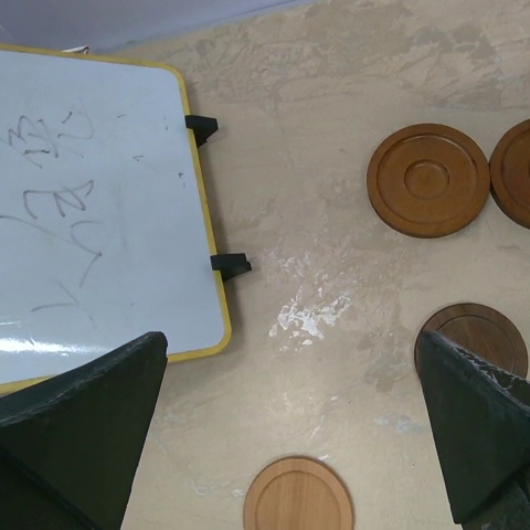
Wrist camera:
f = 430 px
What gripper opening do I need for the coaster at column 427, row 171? ~4.2 inches
